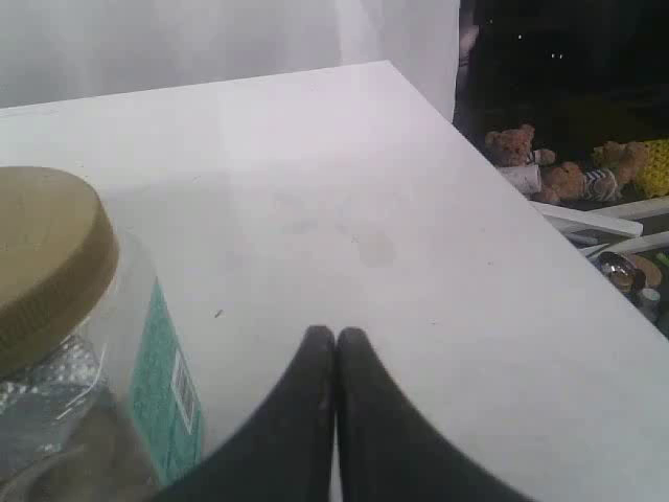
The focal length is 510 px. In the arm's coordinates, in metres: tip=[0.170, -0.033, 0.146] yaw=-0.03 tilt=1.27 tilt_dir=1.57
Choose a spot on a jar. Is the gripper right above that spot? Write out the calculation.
Jar: at (63, 345)
Spot straight below the gripper: below the image
Offset right in the image ≈ -0.083 m
Offset up in the image ≈ 0.028 m
Image right, in the arm's axes = (cos(yaw), sin(yaw)) = (cos(-0.03), sin(-0.03)) = (1.000, -0.030)
Image up, in the arm's axes = (-sin(yaw), cos(yaw)) = (0.030, 1.000)
Move = offset right * image right + offset up * image up = -0.083 * (1.000, -0.030) + 0.028 * (0.030, 1.000) = (-0.082, 0.030) m
Goal = tip + move = (0.170, -0.033) + (-0.082, 0.030) = (0.088, -0.003) m
Distance to move = sqrt((-0.082)^2 + 0.030^2) = 0.087 m
Lined up (within 0.02 m)? 0.087 >= 0.02, so no
